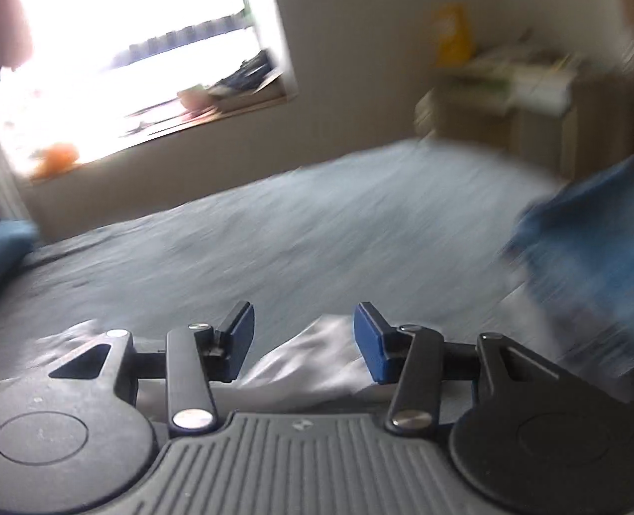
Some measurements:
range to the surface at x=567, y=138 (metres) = 1.02
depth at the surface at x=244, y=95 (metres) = 1.58
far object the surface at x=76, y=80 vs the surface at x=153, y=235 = surface at x=76, y=80
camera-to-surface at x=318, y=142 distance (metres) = 1.59
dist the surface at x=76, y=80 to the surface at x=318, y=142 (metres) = 1.67
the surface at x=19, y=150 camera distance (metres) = 1.56
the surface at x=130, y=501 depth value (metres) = 0.04
